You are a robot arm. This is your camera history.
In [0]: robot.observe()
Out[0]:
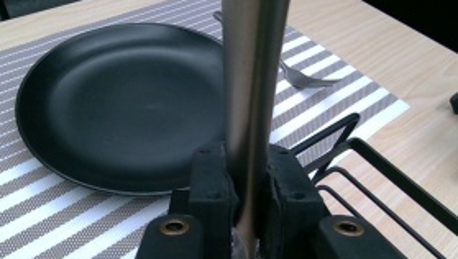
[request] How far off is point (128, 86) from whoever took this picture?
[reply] Around 33.4 centimeters
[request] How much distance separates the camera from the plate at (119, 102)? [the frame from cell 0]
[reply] Around 31.9 centimeters
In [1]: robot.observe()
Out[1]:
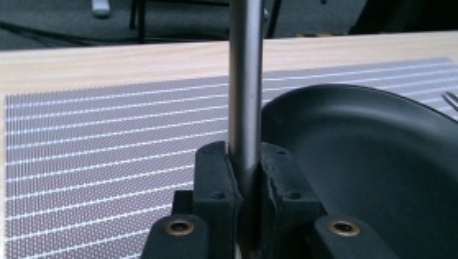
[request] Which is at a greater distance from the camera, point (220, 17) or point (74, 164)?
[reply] Point (220, 17)
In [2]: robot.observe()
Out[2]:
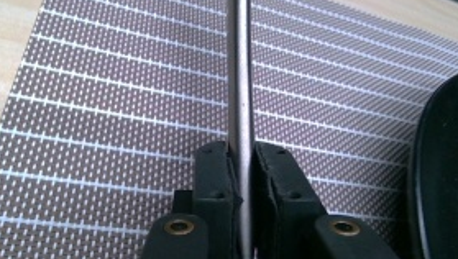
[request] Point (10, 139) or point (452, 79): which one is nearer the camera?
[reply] Point (10, 139)
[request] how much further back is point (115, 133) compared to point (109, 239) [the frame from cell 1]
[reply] Around 5.5 centimeters
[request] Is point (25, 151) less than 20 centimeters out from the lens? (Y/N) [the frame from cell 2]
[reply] Y
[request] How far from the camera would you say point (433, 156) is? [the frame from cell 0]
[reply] Around 33.7 centimeters
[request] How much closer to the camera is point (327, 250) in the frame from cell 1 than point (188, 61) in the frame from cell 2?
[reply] 7.4 centimeters
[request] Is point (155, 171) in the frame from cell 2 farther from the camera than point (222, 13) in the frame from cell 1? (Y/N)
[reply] N
